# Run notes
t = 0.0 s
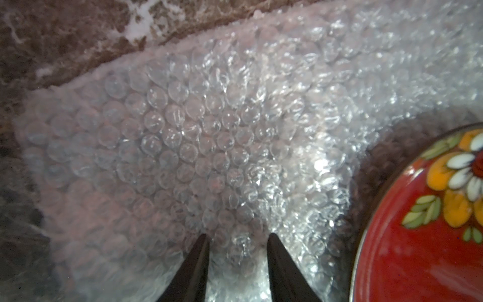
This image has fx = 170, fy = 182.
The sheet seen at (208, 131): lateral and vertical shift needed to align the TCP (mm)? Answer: left by 16 mm, up by 52 mm
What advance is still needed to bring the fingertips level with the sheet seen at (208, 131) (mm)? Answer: 27 mm
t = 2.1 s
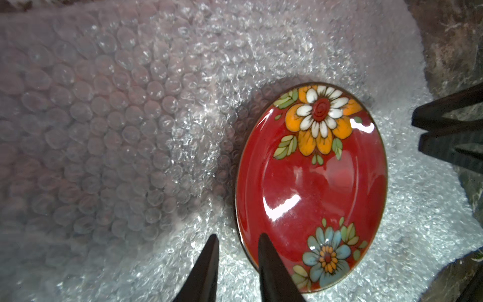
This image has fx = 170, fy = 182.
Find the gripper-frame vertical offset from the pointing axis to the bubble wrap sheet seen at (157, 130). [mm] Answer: up by 44 mm
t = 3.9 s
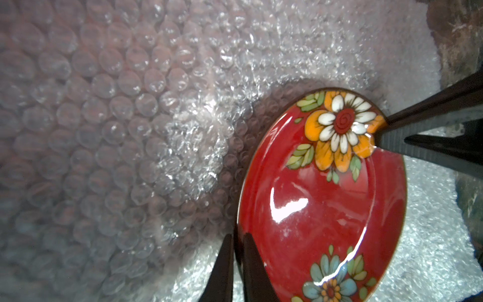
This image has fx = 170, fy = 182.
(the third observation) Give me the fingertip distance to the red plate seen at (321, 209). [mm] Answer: 75 mm
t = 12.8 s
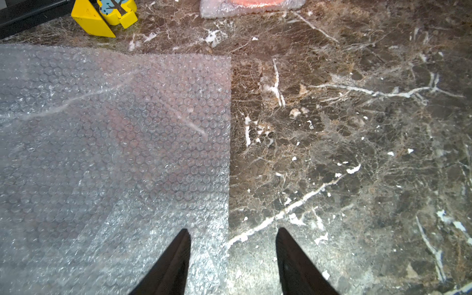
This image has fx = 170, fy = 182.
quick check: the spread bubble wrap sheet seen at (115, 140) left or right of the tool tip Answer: left
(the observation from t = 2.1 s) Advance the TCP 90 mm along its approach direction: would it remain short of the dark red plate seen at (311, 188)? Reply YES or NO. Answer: NO
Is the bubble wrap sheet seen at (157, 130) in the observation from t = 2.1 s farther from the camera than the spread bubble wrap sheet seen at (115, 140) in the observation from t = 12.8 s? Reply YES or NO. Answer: NO
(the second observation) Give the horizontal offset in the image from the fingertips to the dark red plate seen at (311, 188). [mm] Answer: right by 65 mm
